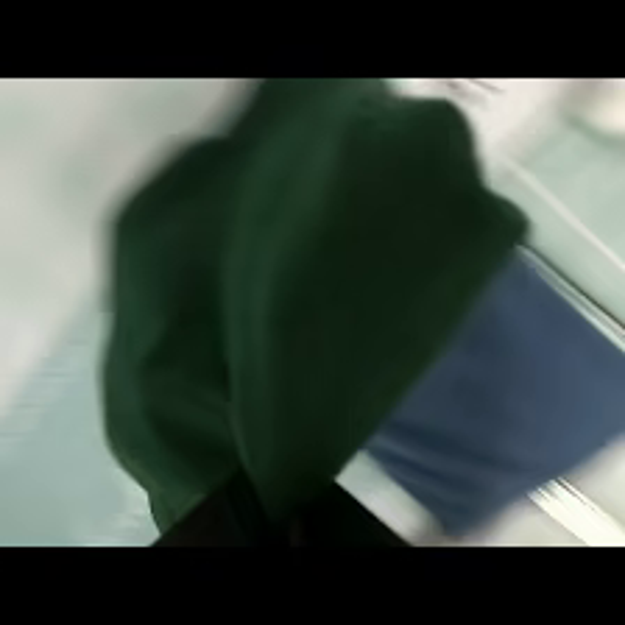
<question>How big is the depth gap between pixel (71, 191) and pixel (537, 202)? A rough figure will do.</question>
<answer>Close to 4 inches.</answer>
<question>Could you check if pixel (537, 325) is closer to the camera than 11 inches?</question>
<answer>No.</answer>
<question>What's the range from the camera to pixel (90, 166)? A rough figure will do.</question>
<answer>Estimated at 20 inches.</answer>
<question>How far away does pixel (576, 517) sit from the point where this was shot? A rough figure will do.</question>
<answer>Somewhere near 18 inches.</answer>
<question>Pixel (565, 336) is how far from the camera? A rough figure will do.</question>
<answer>Its depth is about 17 inches.</answer>
